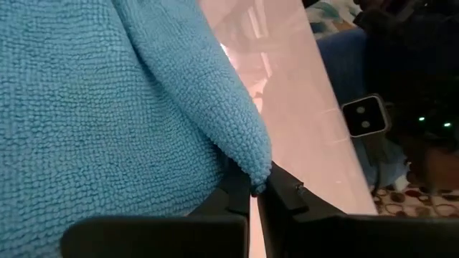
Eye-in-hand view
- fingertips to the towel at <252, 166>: 2.0 centimeters
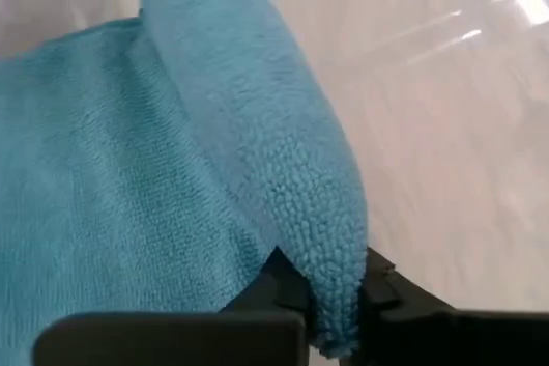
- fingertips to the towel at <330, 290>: 3.5 centimeters
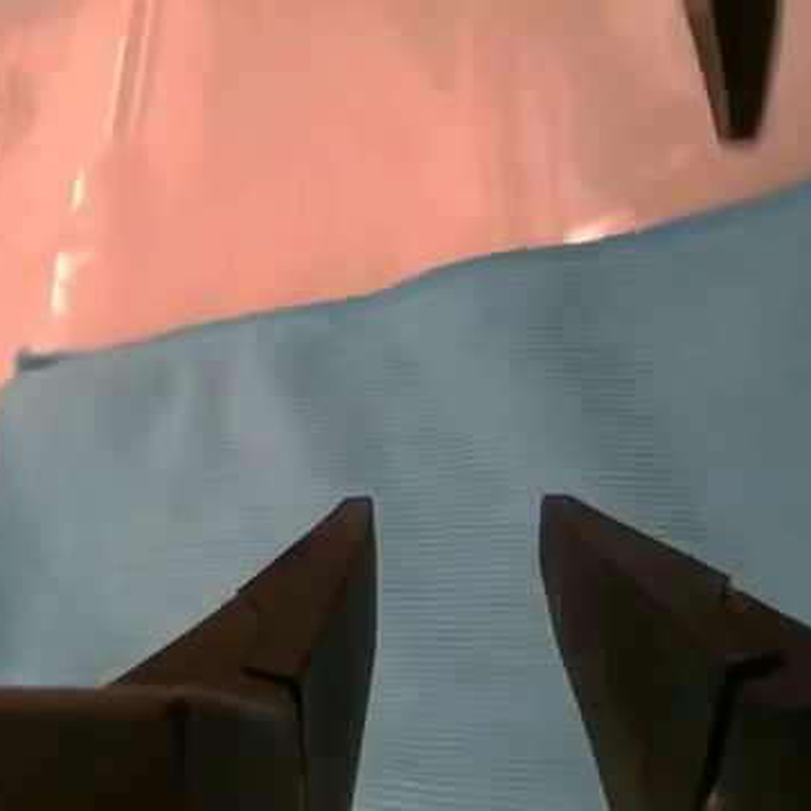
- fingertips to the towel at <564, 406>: 8.8 centimeters
